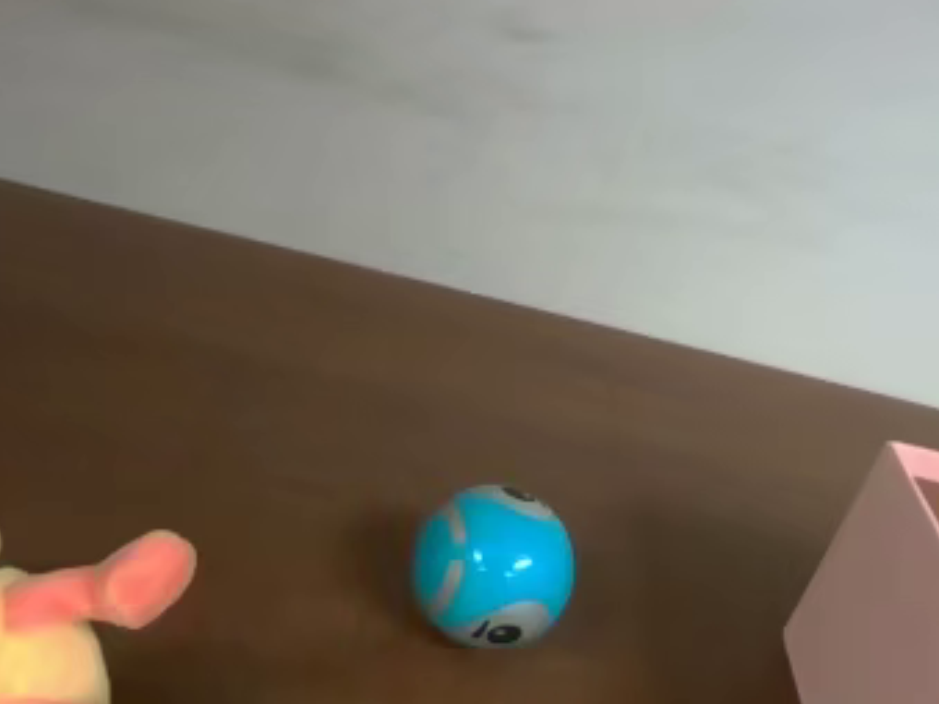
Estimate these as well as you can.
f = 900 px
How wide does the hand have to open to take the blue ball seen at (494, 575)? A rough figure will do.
57 millimetres
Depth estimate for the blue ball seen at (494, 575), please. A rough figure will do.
310 millimetres
